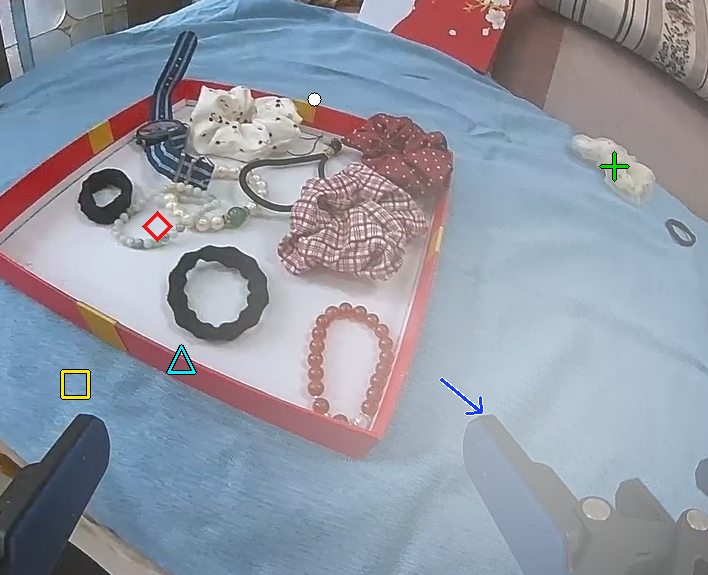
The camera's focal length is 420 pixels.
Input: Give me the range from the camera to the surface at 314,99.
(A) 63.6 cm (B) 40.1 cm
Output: (B)
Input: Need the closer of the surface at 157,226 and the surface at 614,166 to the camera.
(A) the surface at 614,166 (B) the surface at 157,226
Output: (B)
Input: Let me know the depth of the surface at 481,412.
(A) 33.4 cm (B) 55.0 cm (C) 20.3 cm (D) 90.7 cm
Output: (C)
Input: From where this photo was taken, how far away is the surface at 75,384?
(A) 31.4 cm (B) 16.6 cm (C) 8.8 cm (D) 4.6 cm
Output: (B)
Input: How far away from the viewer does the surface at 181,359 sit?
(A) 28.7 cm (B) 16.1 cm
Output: (B)
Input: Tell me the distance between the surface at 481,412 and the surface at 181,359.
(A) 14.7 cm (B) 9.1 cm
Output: (A)
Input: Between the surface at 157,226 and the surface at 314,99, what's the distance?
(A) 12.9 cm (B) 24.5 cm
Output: (B)
